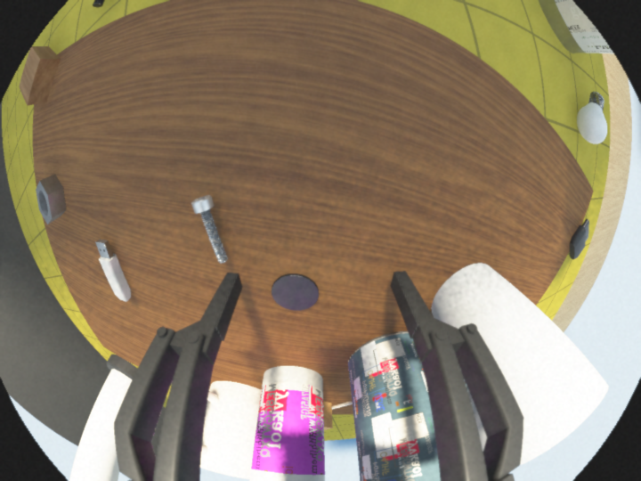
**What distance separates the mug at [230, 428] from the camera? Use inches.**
Roughly 5.1 inches

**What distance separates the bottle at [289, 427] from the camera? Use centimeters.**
Roughly 10.7 centimeters

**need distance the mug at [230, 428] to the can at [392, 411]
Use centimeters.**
Roughly 15.0 centimeters

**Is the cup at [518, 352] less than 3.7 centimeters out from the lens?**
No

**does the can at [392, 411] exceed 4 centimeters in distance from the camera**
Yes

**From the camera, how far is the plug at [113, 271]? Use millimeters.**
Roughly 98 millimeters

